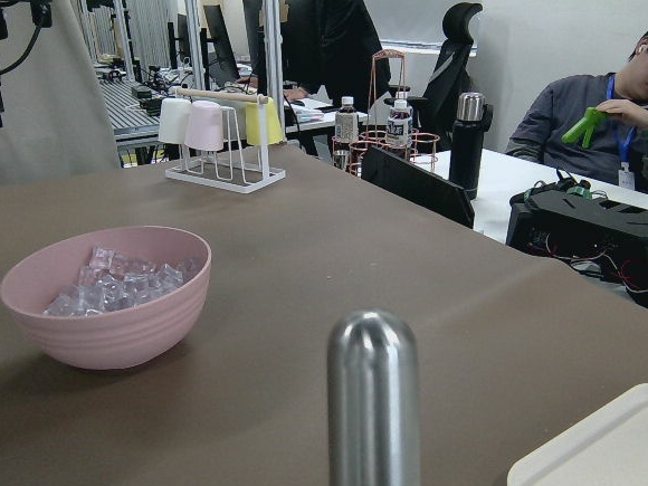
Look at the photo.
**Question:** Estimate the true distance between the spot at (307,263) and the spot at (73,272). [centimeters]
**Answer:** 29.8 cm

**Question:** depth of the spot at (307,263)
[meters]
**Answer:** 0.729 m

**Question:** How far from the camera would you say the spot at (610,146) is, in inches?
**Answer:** 64.3 in

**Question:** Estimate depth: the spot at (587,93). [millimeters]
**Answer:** 1766 mm

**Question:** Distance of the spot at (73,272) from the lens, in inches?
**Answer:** 22.9 in

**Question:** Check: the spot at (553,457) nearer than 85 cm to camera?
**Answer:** Yes

